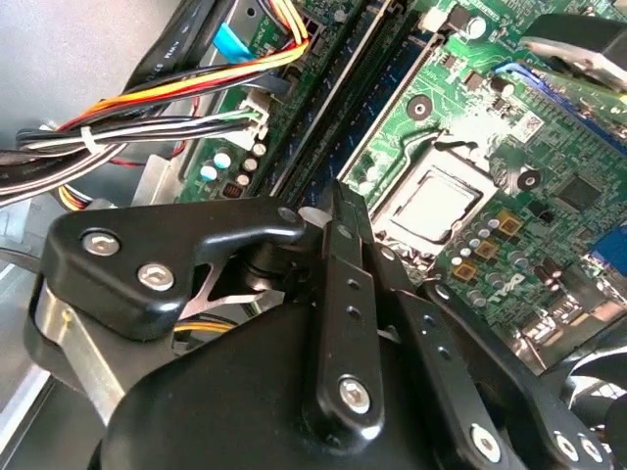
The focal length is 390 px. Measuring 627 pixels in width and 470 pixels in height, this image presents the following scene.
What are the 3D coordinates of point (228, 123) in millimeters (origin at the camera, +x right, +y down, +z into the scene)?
(-32, -41, 147)

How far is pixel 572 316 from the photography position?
0.816ft

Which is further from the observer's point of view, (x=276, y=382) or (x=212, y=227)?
(x=212, y=227)

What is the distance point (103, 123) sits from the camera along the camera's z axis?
128mm

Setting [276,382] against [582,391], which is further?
[582,391]

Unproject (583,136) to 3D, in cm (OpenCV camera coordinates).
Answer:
(13.5, -4.7, 19.1)

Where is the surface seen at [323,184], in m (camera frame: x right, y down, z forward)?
(0.005, -0.021, 0.172)

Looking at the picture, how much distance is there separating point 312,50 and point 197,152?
0.074m

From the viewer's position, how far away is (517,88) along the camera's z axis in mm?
176

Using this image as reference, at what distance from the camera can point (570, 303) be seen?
24.6 cm

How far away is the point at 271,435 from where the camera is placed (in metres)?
0.061

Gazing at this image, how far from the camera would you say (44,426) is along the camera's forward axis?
0.676ft

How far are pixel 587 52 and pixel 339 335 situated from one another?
0.361ft

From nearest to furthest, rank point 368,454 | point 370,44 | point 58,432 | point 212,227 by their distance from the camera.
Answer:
point 368,454, point 212,227, point 370,44, point 58,432

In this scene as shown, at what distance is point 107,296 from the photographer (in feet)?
0.230

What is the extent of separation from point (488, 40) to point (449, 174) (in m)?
0.062

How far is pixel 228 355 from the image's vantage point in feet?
0.232

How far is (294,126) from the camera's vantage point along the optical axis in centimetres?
17.6

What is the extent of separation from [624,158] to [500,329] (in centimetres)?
13.0

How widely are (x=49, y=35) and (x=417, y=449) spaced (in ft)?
0.707

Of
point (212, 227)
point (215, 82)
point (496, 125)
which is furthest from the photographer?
point (496, 125)

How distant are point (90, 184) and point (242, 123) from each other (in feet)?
0.361

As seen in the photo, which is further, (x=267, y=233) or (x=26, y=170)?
(x=26, y=170)
